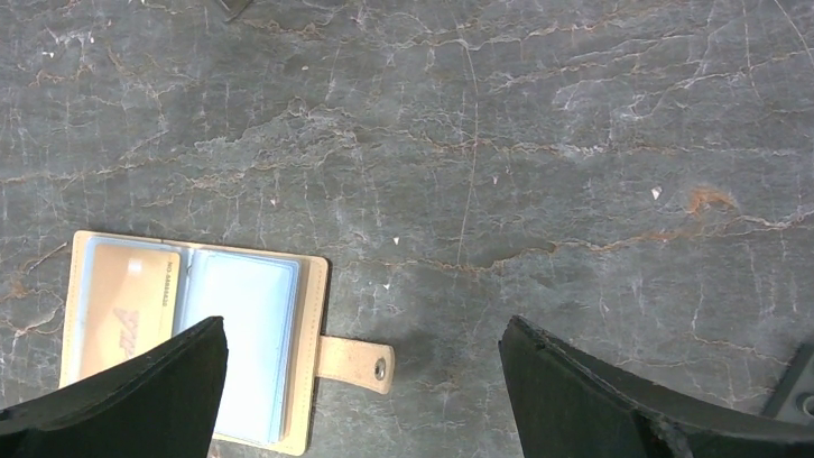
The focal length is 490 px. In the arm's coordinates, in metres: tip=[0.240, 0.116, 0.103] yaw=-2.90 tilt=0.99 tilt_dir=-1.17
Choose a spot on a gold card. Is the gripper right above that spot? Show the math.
Gold card: pixel (135, 274)
Where the gripper would land: (412, 319)
Error right in the image ≈ -0.157 m
Error up in the image ≈ 0.025 m
Image right, in the arm's axes = (cos(yaw), sin(yaw)) = (cos(-2.90), sin(-2.90)) = (-0.971, -0.239)
Image up, in the arm's axes = (-sin(yaw), cos(yaw)) = (0.239, -0.971)
Move = error right × image right + error up × image up = -0.157 × (-0.971, -0.239) + 0.025 × (0.239, -0.971) = (0.158, 0.013) m
New position = tip + move = (0.240, 0.116) + (0.158, 0.013) = (0.398, 0.129) m
Distance to move = √(0.158² + 0.013²) = 0.159 m
Lined up (within 0.02 m)? 0.159 ≥ 0.02, so no
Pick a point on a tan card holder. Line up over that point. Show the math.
Tan card holder: pixel (352, 362)
Where the gripper would land: (412, 319)
Error right in the image ≈ -0.030 m
Error up in the image ≈ -0.021 m
Image right, in the arm's axes = (cos(yaw), sin(yaw)) = (cos(-2.90), sin(-2.90)) = (-0.971, -0.239)
Image up, in the arm's axes = (-sin(yaw), cos(yaw)) = (0.239, -0.971)
Move = error right × image right + error up × image up = -0.030 × (-0.971, -0.239) + (-0.021) × (0.239, -0.971) = (0.024, 0.028) m
New position = tip + move = (0.240, 0.116) + (0.024, 0.028) = (0.264, 0.144) m
Distance to move = √(0.024² + 0.028²) = 0.037 m
Lined up before moving (within 0.02 m)? 0.037 ≥ 0.02, so no
